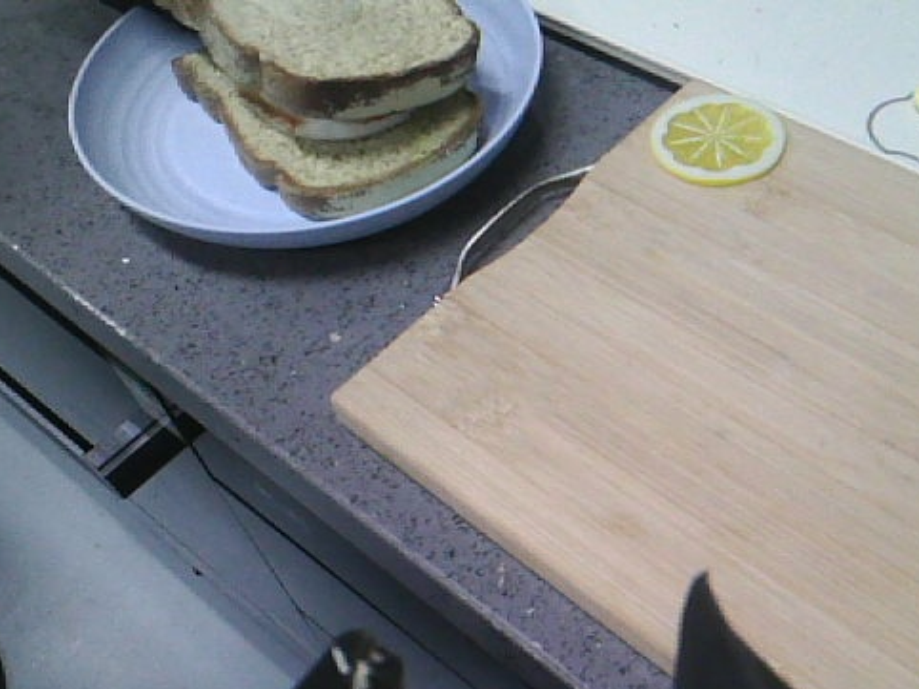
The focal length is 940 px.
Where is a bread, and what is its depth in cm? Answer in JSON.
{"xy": [313, 58], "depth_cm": 39.3}
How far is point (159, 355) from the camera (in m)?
0.395
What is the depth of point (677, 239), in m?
0.387
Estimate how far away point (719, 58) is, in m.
0.475
